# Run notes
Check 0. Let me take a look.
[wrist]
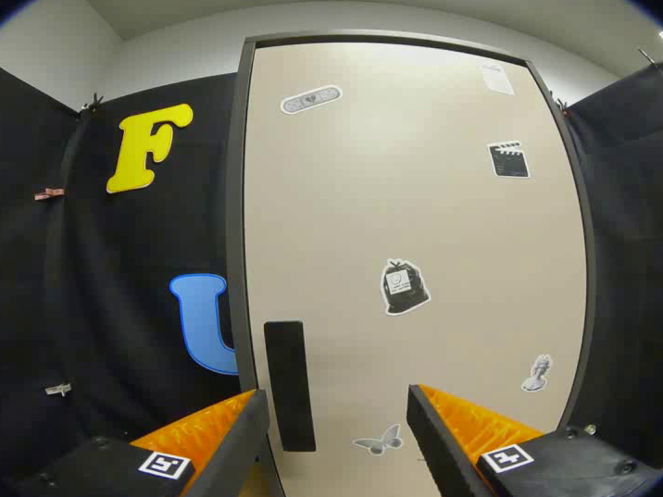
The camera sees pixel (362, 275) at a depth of 23cm.
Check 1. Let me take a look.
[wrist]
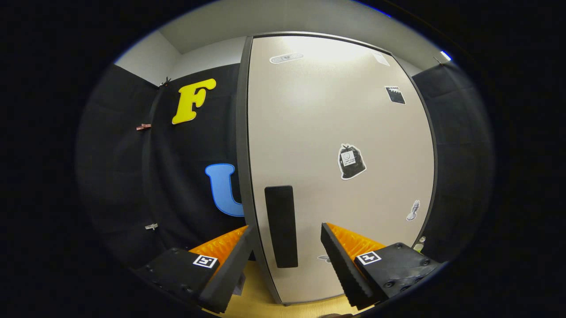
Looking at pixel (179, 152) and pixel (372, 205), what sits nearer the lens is pixel (372, 205).
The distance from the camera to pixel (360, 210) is 19cm.
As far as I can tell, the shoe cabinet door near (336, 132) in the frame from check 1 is 19cm from the camera.
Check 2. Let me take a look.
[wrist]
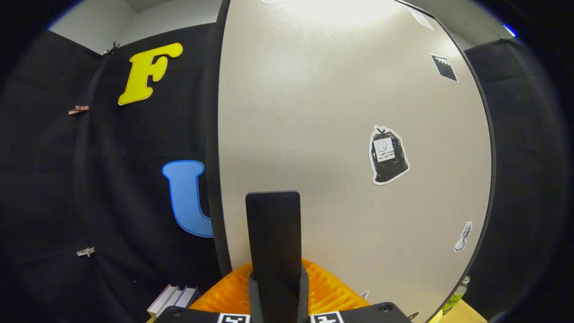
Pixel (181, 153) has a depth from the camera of 58cm.
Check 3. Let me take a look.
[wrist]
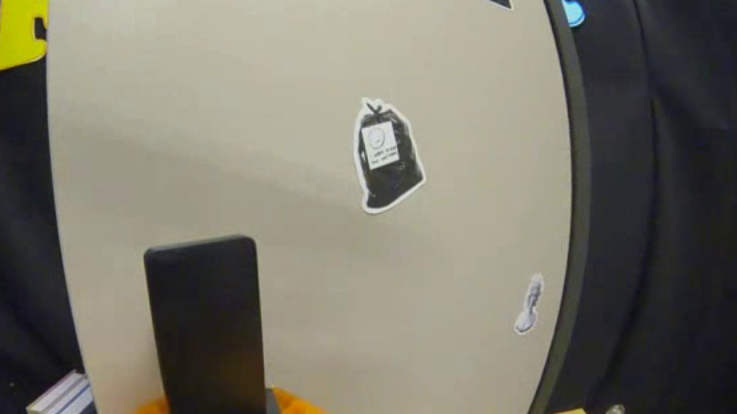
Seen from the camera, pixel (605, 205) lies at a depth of 91cm.
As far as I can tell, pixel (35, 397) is 72cm from the camera.
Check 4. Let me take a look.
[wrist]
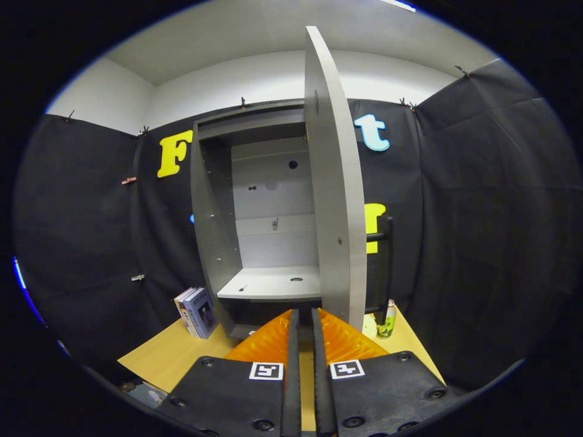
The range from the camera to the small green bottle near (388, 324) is 57cm.
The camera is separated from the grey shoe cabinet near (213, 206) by 64cm.
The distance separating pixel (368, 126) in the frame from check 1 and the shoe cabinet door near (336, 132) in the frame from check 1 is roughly 6cm.
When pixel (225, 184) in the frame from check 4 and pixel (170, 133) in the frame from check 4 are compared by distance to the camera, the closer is pixel (225, 184) in the frame from check 4.
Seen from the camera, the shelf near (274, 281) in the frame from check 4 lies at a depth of 64cm.
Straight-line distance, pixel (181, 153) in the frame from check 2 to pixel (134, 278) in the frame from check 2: 65cm.
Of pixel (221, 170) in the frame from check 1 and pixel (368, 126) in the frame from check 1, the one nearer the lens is pixel (368, 126) in the frame from check 1.
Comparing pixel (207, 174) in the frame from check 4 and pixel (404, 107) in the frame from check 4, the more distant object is pixel (404, 107) in the frame from check 4.
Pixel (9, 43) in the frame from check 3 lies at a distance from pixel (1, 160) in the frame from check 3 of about 30cm.
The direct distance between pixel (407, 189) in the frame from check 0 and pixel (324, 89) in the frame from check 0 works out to 13cm.
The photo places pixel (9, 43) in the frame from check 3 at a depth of 61cm.
